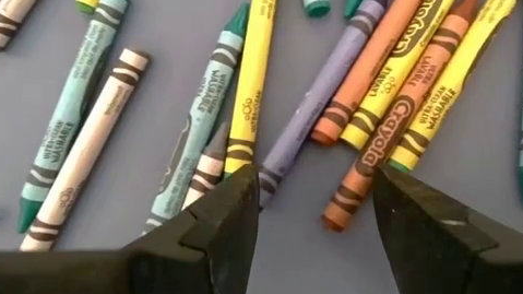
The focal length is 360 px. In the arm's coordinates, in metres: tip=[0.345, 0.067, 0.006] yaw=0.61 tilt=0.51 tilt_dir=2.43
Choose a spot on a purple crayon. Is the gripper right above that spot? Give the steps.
Purple crayon: at (320, 92)
Going straight down, the gripper lands at: (320, 181)
Error right in the picture ~ 0.000 m
Error up in the picture ~ 0.029 m
Picture right, in the arm's axes = (cos(yaw), sin(yaw)) = (cos(0.61), sin(0.61)) = (0.820, 0.573)
Picture up, in the arm's axes = (-sin(yaw), cos(yaw)) = (-0.573, 0.820)
Move = error right * picture right + error up * picture up = 0.000 * (0.820, 0.573) + 0.029 * (-0.573, 0.820) = (-0.017, 0.024) m
Goal = tip + move = (0.345, 0.067) + (-0.017, 0.024) = (0.328, 0.091) m
Length of the move = sqrt((-0.017)**2 + 0.024**2) = 0.029 m
Lined up (within 0.02 m)? 0.029 >= 0.02, so no
